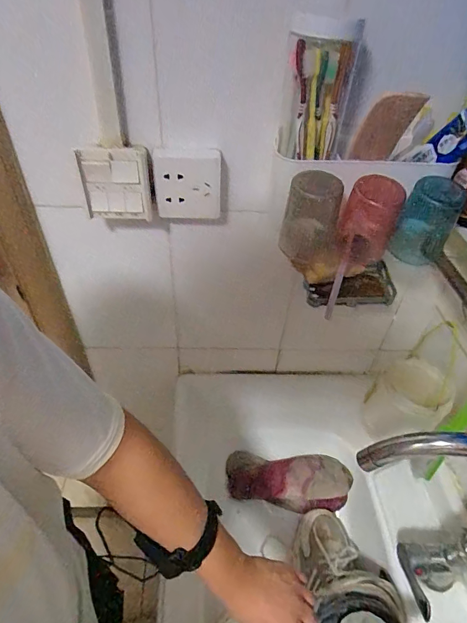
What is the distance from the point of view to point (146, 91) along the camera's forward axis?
0.437m

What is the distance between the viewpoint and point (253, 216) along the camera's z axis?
54.2 cm

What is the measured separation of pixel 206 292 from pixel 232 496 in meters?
0.383

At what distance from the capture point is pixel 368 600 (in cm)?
51.2

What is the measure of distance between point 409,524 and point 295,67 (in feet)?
2.293

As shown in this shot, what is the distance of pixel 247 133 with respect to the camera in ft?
1.447

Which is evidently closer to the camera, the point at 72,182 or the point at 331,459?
the point at 72,182

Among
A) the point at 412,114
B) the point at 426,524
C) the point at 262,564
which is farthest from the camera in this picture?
the point at 426,524

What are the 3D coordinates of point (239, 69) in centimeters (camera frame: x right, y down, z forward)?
(0.7, -25.0, 39.9)

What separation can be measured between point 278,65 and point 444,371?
526 mm

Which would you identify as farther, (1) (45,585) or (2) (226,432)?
(2) (226,432)

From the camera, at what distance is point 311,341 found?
768 mm

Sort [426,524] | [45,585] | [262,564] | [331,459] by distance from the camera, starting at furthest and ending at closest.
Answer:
[331,459]
[426,524]
[262,564]
[45,585]

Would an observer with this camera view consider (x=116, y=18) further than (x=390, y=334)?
No

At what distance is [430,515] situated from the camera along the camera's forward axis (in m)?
0.639

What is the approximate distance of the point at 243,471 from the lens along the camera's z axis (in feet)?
2.436

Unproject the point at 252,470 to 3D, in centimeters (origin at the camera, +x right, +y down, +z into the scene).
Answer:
(3.6, 30.7, 74.5)

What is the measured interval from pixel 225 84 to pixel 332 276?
278 mm

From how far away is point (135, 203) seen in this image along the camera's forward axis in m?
0.486

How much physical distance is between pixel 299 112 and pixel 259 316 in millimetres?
396

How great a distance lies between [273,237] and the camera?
1.956 ft

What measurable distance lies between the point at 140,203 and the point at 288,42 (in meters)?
0.239

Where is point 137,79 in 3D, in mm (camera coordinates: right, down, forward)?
(-107, -259, 431)
